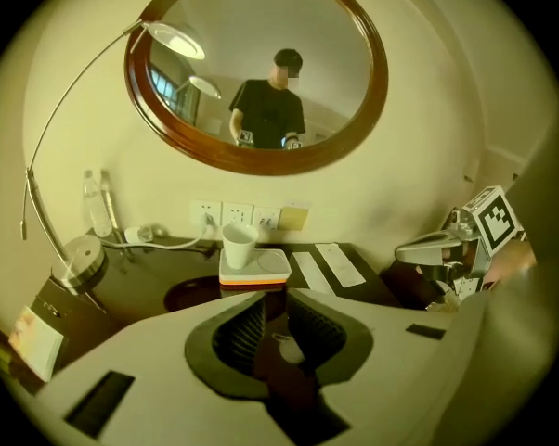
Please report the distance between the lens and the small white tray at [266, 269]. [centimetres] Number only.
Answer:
35.4
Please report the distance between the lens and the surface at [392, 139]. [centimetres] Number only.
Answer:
42.8
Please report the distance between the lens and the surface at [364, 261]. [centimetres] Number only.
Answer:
55.2
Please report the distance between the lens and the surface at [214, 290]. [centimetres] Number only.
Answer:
30.1
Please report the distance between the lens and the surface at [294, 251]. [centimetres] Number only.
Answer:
50.8
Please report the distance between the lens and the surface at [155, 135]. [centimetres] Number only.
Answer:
25.1
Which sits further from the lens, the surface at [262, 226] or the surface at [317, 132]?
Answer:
surface at [262, 226]
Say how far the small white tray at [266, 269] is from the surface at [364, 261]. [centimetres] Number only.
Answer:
45.2
